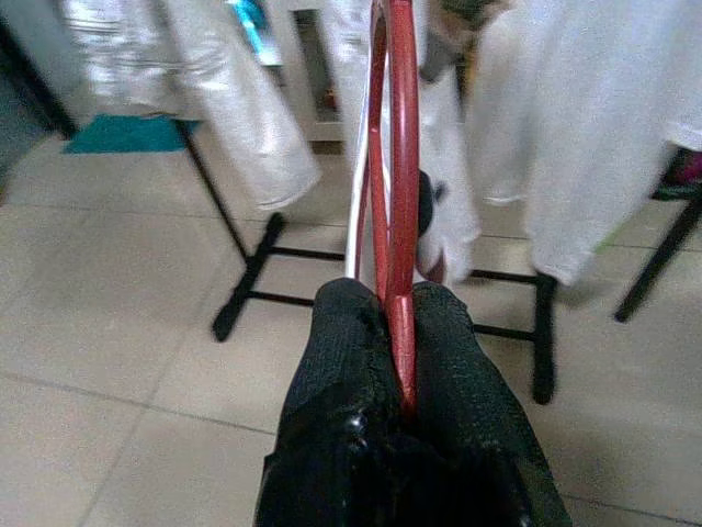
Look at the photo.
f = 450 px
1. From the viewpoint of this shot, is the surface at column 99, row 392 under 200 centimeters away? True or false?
true
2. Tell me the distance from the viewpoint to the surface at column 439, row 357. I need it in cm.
about 6.8 centimeters
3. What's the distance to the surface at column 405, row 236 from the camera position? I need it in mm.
about 72 millimeters
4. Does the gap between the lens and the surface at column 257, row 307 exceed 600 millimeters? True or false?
true
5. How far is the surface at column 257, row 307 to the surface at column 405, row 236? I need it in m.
about 0.915 meters
